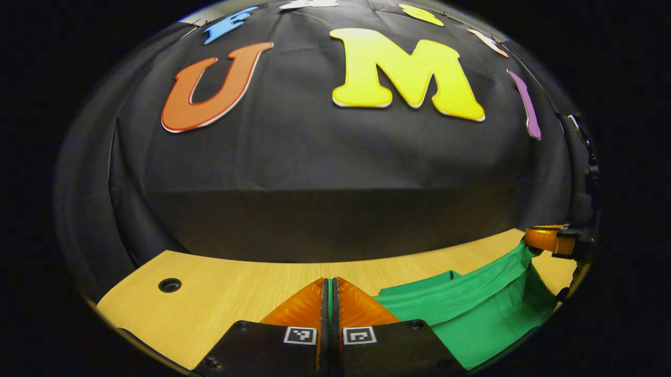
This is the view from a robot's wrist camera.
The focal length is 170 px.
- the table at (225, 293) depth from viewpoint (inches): 7
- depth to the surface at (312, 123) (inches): 9
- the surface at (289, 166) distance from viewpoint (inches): 10
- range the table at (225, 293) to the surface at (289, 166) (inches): 10
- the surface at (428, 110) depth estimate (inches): 10
